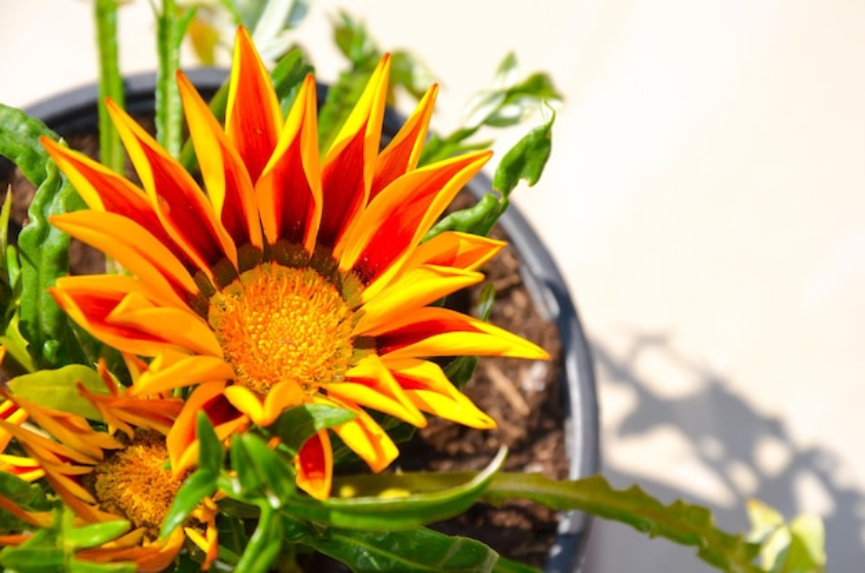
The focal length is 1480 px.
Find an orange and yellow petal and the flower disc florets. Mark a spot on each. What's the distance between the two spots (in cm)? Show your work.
Orange and yellow petal: at (353, 162), depth ≈ 23.0 cm
Flower disc florets: at (283, 327), depth ≈ 24.3 cm
Gap in the image plane ≈ 2.9 cm
Depth gap = 24.3 - 23.0 = 1.3 cm
Distance = sqrt(gap in the image plane^2 + depth gap^2) = sqrt(2.9^2 + 1.3^2) = 3.2 cm
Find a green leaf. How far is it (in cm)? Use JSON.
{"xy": [393, 501], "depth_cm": 20.8}
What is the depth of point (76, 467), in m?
0.24
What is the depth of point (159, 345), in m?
0.21
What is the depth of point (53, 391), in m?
0.22
